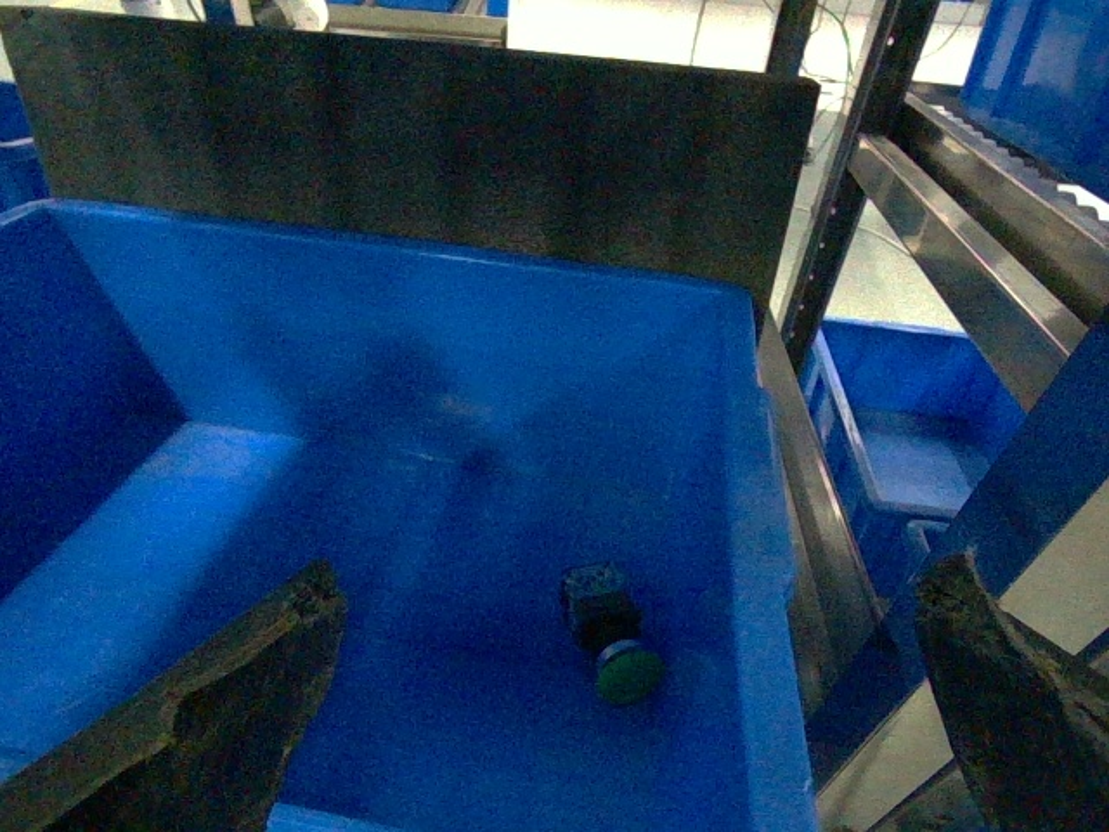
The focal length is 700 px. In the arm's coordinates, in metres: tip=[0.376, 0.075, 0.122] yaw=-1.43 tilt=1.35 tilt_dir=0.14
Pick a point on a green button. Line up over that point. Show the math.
Green button: at (628, 668)
Going straight down, the gripper lands: below the picture
Offset right in the picture ≈ 0.025 m
Offset up in the picture ≈ 0.121 m
Picture right, in the arm's axes = (cos(yaw), sin(yaw)) = (cos(-1.43), sin(-1.43)) = (0.140, -0.990)
Picture up, in the arm's axes = (-sin(yaw), cos(yaw)) = (0.990, 0.140)
Move = offset right × picture right + offset up × picture up = 0.025 × (0.140, -0.990) + 0.121 × (0.990, 0.140) = (0.123, -0.008) m
New position = tip + move = (0.376, 0.075) + (0.123, -0.008) = (0.499, 0.067) m
Distance to move = √(0.123² + (-0.008)²) = 0.123 m
Lined up before moving (within 0.02 m)? 0.123 ≥ 0.02, so no
